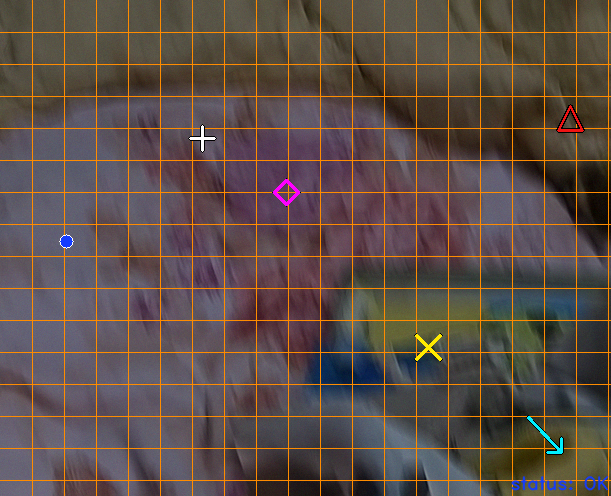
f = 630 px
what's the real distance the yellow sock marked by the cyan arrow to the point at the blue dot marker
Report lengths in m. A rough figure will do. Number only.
0.38

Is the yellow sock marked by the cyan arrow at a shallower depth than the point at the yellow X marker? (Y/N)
Y

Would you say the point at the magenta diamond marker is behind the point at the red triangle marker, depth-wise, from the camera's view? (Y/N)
N

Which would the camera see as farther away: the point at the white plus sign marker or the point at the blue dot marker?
point at the white plus sign marker

